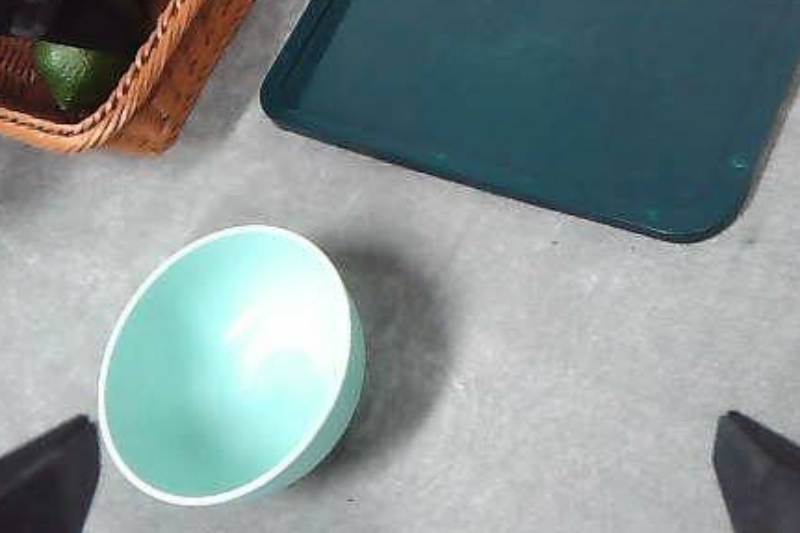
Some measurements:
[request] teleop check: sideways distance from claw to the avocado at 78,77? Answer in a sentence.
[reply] For the fingers to line up with the avocado at 78,77, the hand should shift 0.188m to the left.
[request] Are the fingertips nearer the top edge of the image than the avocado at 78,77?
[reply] No.
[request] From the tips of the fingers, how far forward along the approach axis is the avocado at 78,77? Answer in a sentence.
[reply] The remaining forward travel before the fingers are even with the avocado at 78,77 is 0.381m.
